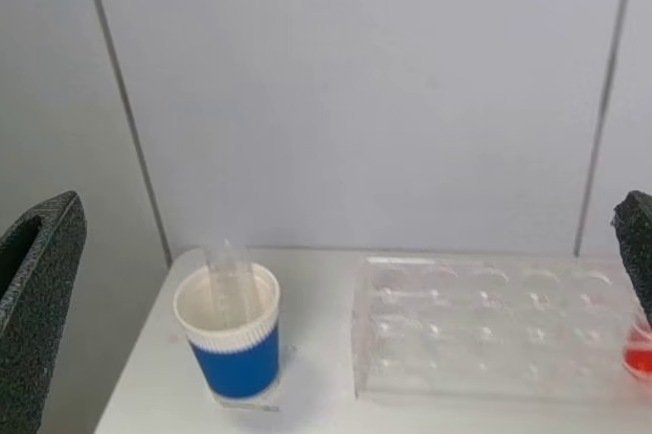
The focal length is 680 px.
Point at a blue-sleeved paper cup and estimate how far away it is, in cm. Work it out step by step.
Position in the image: (235, 351)
Opposite edges: (185, 331), (277, 331)
Size in the image = 277 - 185 = 92 px
Physical size ~ 6.8 cm
Distance = focal length * physical size / size in the image = 680 * 6.8 / 92 = 50.3 cm
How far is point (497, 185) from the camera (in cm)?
59.8
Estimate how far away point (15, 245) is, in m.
0.10
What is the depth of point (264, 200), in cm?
67.3
